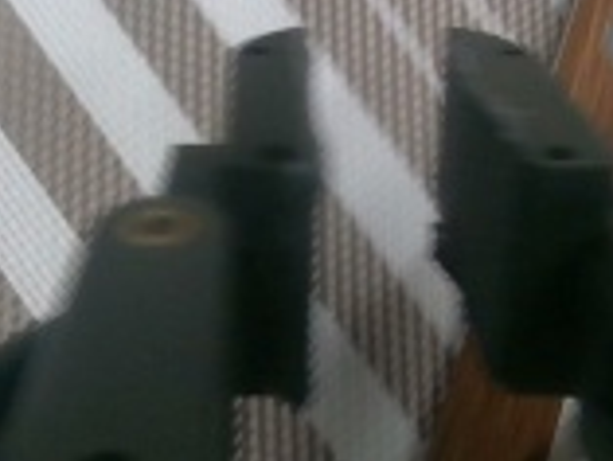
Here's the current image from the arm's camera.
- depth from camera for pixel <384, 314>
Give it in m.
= 0.128
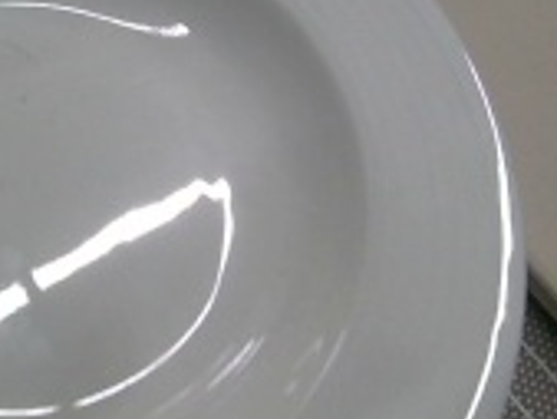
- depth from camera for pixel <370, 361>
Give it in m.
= 0.142
